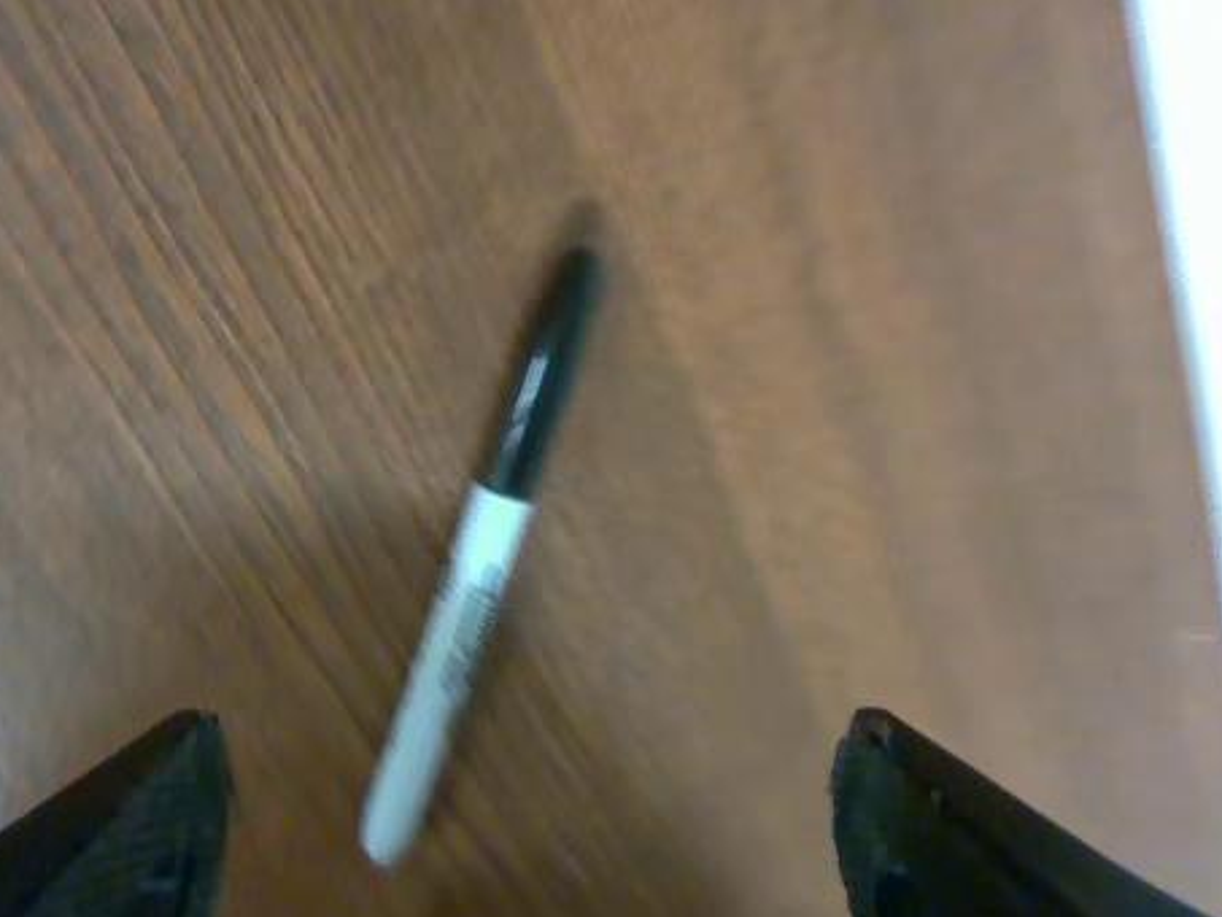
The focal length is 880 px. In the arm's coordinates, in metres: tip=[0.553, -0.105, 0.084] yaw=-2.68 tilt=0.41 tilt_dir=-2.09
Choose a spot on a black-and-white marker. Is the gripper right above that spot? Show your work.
Black-and-white marker: at (486, 538)
Where the gripper would land: (385, 501)
Offset right in the picture ≈ 0.021 m
Offset up in the picture ≈ -0.008 m
Picture right, in the arm's axes = (cos(yaw), sin(yaw)) = (cos(-2.68), sin(-2.68)) = (-0.895, -0.445)
Picture up, in the arm's axes = (-sin(yaw), cos(yaw)) = (0.445, -0.895)
Move = offset right * picture right + offset up * picture up = 0.021 * (-0.895, -0.445) + (-0.008) * (0.445, -0.895) = (-0.022, -0.002) m
Goal = tip + move = (0.553, -0.105) + (-0.022, -0.002) = (0.531, -0.107) m
Distance to move = sqrt((-0.022)^2 + (-0.002)^2) = 0.022 m
Lined up (within 0.02 m)? 0.022 >= 0.02, so no
